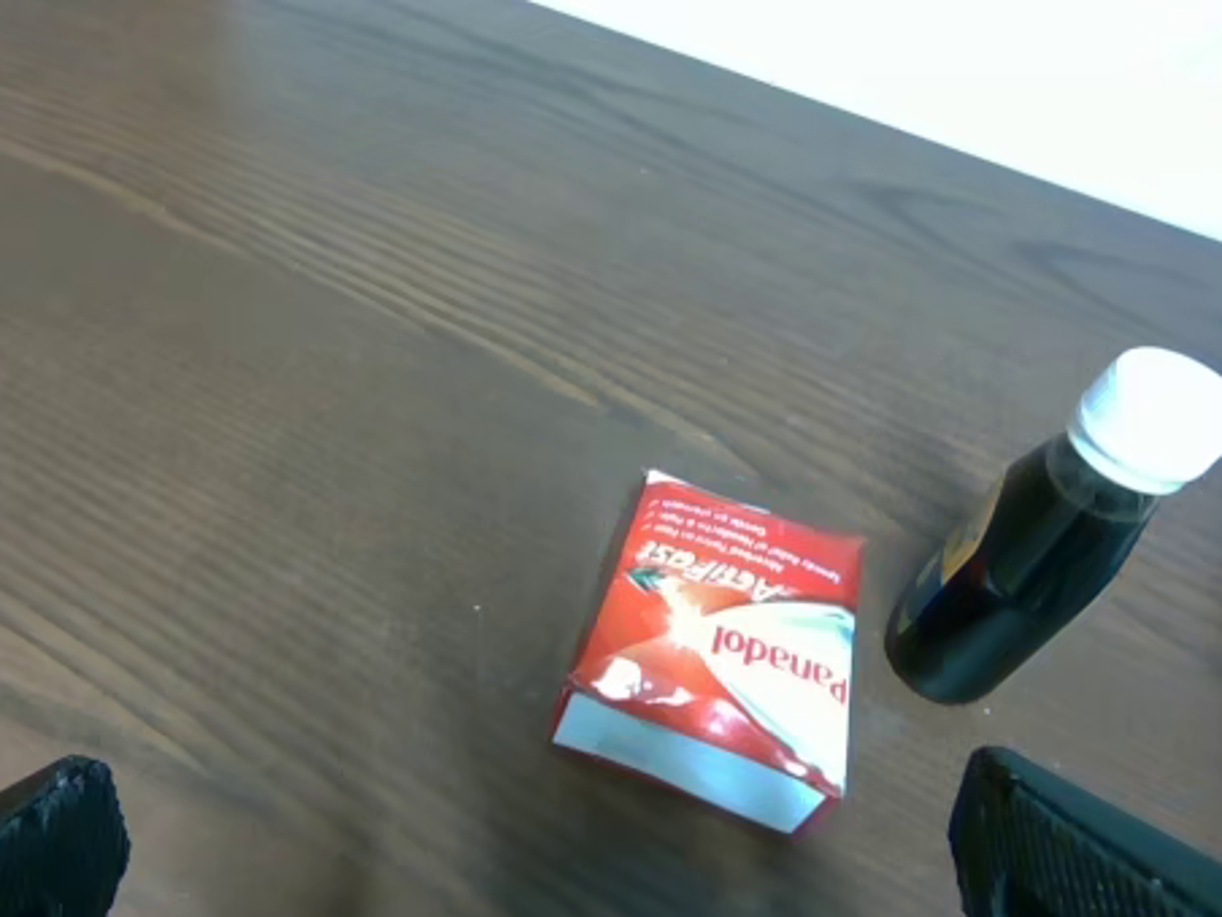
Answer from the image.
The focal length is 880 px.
Would the red packet at pixel <706, 693> make it through a 9 centimeters-wide passage? Yes or no?
Answer:
Yes
6 centimeters of clearance, enough for the white cap at pixel <1163, 417>? Yes or no?
Answer:
Yes
